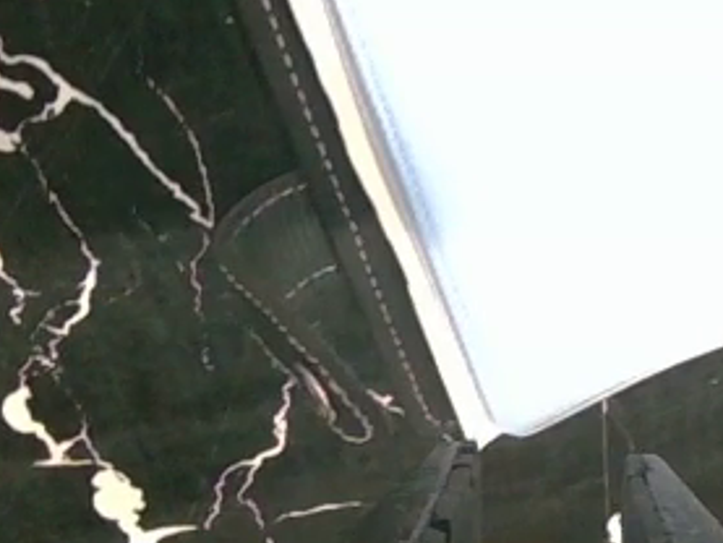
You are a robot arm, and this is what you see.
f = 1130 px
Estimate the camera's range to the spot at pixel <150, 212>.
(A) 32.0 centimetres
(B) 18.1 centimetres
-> B
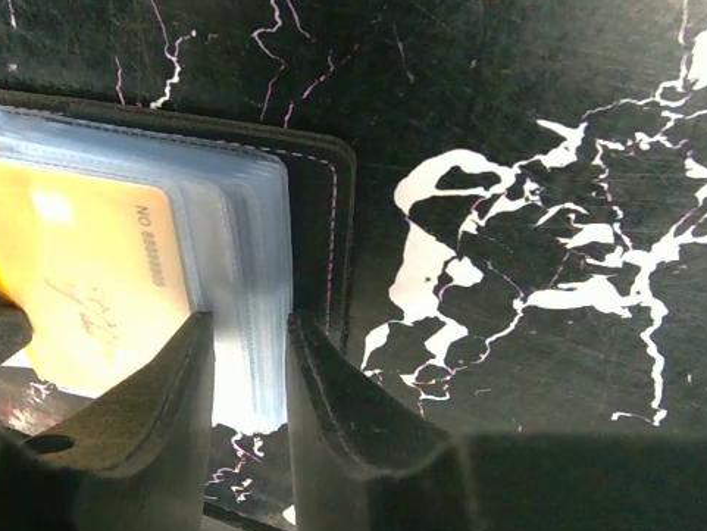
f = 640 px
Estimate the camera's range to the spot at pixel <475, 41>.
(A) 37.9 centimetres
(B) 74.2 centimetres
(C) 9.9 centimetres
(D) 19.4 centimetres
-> C
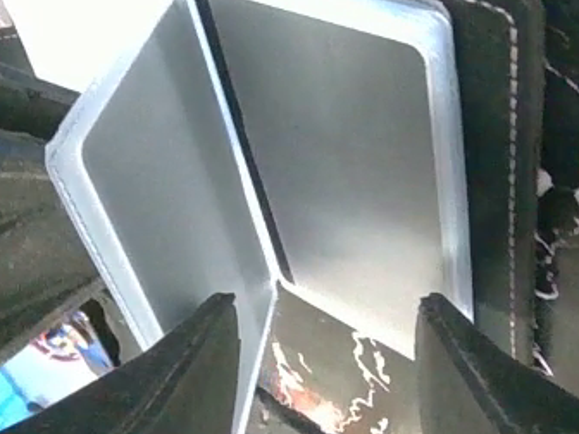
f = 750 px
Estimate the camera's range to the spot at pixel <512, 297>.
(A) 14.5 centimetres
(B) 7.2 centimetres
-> A
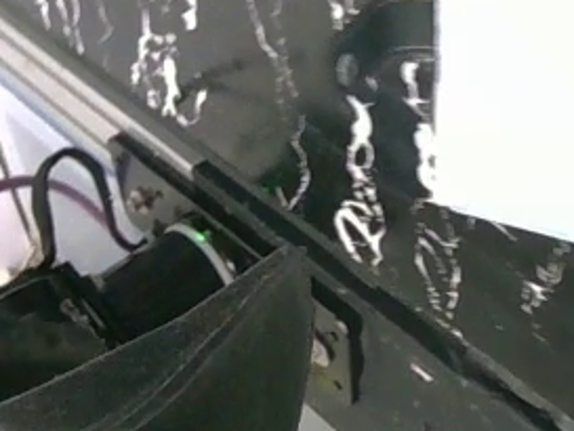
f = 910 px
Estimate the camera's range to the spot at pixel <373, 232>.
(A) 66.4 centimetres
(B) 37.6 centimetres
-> B
